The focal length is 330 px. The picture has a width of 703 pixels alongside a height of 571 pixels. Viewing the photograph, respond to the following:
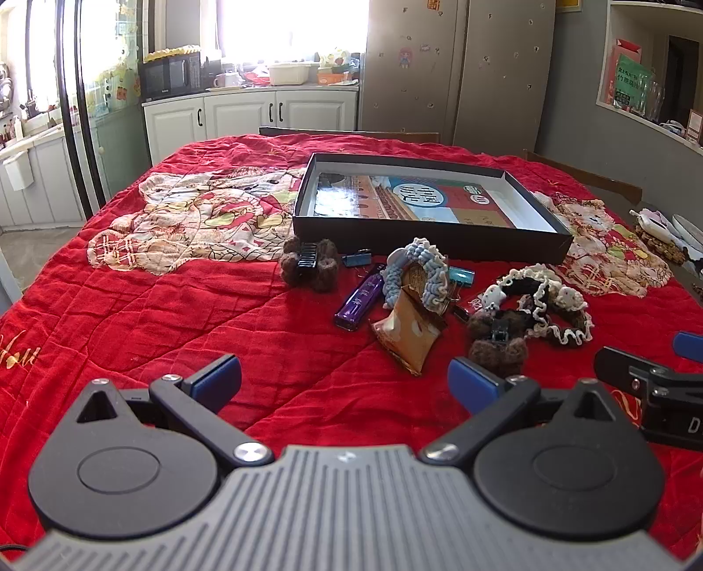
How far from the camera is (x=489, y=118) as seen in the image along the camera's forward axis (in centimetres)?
133.4

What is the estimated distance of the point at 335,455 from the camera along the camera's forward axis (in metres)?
0.058

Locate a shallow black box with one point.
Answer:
[438, 238]

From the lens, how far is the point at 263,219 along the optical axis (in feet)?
1.263

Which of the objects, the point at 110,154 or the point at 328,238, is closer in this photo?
the point at 328,238

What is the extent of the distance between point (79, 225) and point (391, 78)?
7.419 feet

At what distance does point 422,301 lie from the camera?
0.221 meters

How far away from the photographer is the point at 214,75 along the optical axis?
1.661m

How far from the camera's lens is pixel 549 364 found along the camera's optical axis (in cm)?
22.2

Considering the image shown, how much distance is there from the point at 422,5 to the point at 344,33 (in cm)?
89.0

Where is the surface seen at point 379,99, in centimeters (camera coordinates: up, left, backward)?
(81.4, -14.2, -131.8)

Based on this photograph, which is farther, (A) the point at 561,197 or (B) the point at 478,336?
(A) the point at 561,197

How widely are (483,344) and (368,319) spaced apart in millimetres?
94

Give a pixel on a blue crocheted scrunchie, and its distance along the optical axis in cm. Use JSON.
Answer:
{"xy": [418, 271], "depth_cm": 27.2}

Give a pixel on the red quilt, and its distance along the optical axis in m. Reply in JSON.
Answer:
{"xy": [175, 329], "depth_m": 0.239}

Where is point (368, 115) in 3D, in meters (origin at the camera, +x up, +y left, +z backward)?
(0.752, -0.092, -1.371)

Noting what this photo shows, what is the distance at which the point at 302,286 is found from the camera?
0.290 metres

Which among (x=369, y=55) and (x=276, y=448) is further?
(x=369, y=55)

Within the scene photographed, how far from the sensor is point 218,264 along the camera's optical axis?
1.010 feet

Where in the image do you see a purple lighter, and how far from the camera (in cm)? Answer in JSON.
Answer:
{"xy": [360, 298], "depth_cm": 27.0}

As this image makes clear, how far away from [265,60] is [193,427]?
7.659ft
